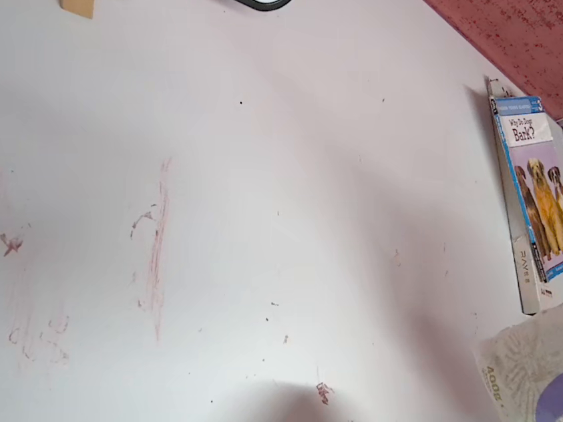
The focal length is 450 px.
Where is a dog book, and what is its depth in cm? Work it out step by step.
Position in the image: (523, 126)
Opposite edges: (519, 97), (557, 276)
Span in the image = sqrt((557 - 519)**2 + (276 - 97)**2) = 183 px
True span ~ 23.2 cm
Distance from the camera = focal length * true span / span in the image = 450 * 23.2 / 183 = 57.0 cm
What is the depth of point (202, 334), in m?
0.287
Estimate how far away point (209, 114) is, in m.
0.331
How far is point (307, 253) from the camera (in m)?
0.359
